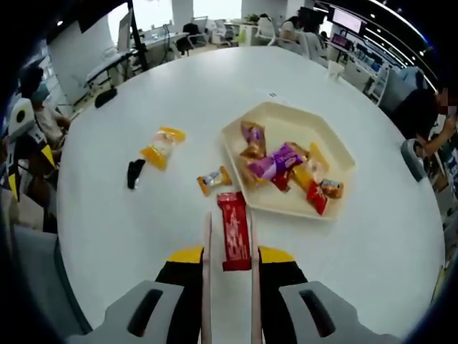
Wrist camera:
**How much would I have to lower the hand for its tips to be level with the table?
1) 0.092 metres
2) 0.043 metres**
2) 0.043 metres

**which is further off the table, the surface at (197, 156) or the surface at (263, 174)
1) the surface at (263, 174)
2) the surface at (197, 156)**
1) the surface at (263, 174)

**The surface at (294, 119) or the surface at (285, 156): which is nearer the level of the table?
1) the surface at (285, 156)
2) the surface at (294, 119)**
2) the surface at (294, 119)

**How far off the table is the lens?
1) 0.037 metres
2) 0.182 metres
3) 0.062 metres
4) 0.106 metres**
2) 0.182 metres

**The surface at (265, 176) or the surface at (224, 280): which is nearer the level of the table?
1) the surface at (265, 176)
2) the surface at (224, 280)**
2) the surface at (224, 280)

